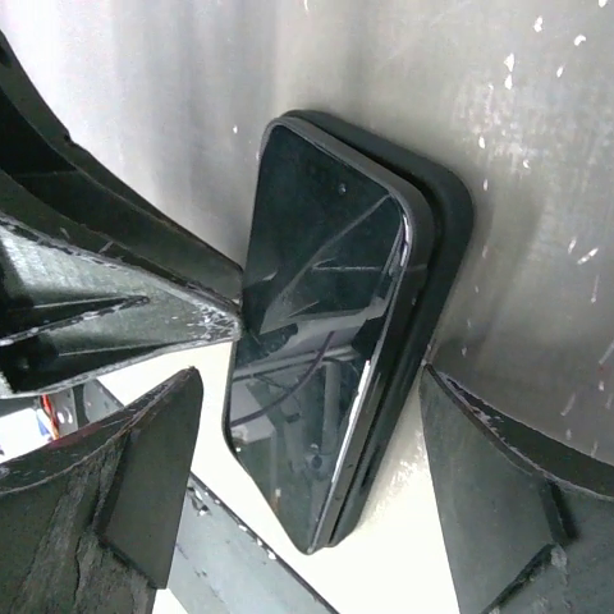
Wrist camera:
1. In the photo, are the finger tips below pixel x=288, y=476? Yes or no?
No.
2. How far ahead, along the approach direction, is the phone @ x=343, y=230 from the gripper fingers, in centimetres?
Still 2.2 cm.
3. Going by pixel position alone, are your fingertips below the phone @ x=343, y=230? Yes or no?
Yes.
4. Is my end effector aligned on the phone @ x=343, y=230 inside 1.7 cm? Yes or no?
No
